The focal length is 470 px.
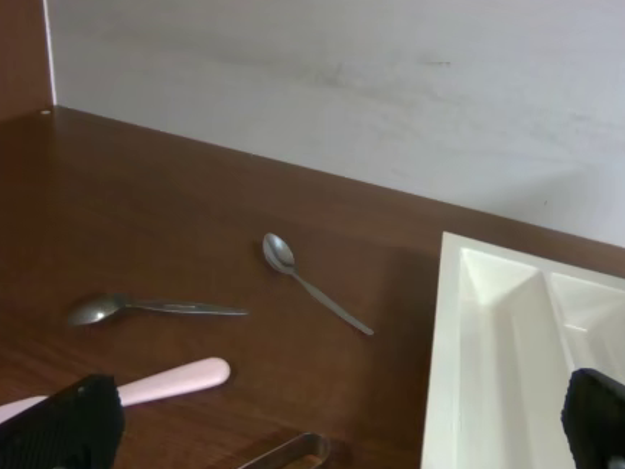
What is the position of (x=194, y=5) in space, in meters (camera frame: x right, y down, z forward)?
(-0.146, -0.286, 0.591)

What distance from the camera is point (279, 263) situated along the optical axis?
0.432 metres

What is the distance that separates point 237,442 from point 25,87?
59.5 centimetres

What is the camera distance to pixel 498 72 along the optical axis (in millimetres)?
526

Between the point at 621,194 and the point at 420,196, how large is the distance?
9.61 inches

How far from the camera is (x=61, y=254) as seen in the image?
41.0 centimetres

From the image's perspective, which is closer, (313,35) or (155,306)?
(155,306)

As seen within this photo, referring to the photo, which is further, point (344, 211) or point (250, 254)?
point (344, 211)

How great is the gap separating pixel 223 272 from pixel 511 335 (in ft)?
0.835

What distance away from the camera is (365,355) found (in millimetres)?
352

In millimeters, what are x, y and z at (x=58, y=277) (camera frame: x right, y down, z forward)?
(-200, 34, 385)

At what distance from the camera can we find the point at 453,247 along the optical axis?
16.03 inches

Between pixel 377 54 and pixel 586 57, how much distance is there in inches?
9.24

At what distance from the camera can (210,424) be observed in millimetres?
287

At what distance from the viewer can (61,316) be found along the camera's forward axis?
1.145ft

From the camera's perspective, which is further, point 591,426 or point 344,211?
point 344,211

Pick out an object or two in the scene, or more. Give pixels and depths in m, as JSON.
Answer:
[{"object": "wall", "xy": [461, 71], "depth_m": 0.536}]

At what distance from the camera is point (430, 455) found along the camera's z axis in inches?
8.59
